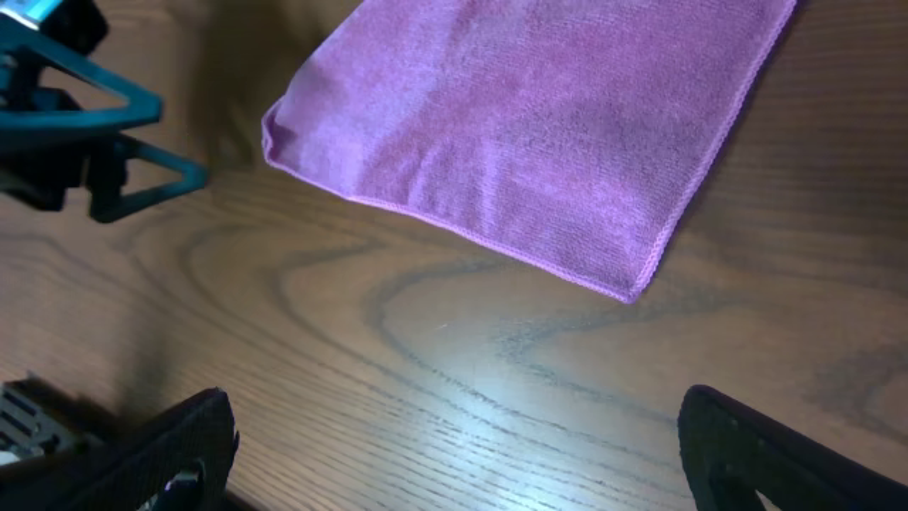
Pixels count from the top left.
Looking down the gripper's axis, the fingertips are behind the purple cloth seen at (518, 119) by 19.4 cm.
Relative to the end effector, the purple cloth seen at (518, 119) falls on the right.
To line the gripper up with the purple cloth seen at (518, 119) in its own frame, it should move 3.7 cm to the right and 3.2 cm up.
